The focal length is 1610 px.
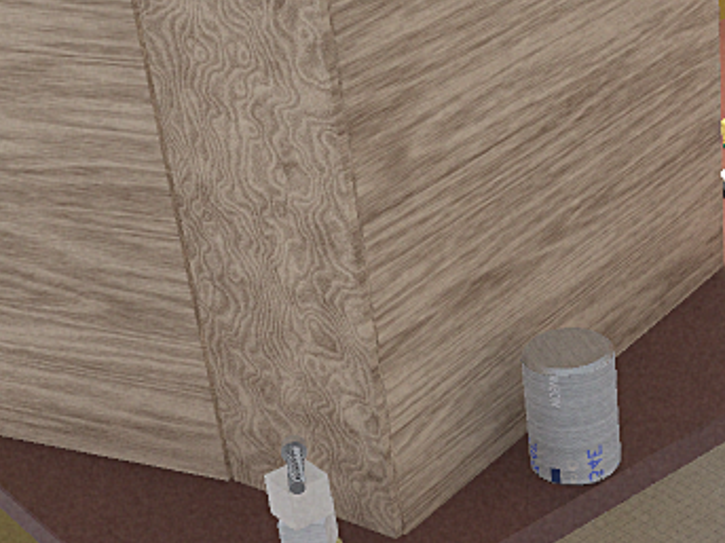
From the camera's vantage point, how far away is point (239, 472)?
134.2cm

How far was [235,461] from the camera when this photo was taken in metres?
1.340

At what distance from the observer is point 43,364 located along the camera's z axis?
1.392m

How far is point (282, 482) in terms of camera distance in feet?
3.750

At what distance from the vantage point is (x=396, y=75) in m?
1.128

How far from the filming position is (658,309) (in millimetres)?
1499

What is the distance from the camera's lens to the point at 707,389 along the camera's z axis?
1382 mm

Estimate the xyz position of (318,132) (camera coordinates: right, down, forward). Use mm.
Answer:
(-30, -95, 1110)

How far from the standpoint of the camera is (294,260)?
1.183 meters

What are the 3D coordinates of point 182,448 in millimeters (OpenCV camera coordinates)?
(-150, 149, 1356)

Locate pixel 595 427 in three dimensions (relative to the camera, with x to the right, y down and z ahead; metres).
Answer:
(0.183, 0.123, 1.251)

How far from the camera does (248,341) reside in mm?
1259
